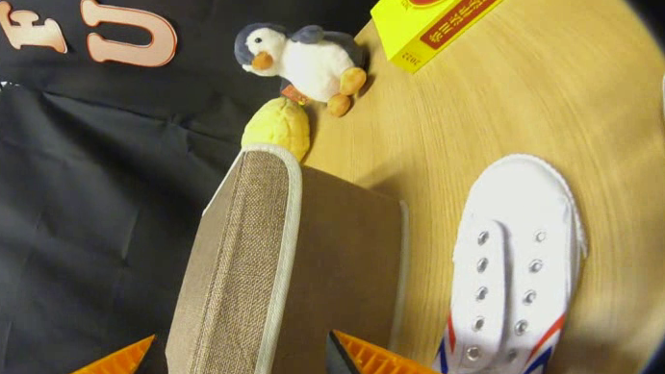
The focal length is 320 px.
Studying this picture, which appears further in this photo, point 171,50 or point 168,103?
point 168,103

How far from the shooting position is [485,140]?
0.245m

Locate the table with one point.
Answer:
(539, 101)

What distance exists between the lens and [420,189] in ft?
0.985

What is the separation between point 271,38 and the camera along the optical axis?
0.435m

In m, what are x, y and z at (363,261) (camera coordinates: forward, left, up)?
(0.239, -0.026, -0.065)

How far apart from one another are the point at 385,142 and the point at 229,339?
1.003 ft

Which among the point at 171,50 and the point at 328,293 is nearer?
the point at 328,293

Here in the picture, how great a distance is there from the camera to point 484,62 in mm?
263

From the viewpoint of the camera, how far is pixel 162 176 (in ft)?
3.313

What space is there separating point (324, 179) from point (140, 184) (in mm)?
948

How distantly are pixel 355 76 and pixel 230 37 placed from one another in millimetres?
464

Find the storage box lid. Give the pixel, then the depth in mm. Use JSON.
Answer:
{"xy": [237, 294], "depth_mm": 171}

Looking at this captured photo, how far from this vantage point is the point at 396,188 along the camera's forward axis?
13.05 inches

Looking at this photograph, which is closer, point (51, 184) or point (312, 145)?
point (312, 145)

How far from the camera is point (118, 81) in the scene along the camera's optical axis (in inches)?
33.50

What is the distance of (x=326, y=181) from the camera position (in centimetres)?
25.4

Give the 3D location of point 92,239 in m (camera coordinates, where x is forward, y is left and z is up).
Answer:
(0.792, 0.764, -0.191)

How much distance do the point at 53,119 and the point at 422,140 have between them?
1.305 metres
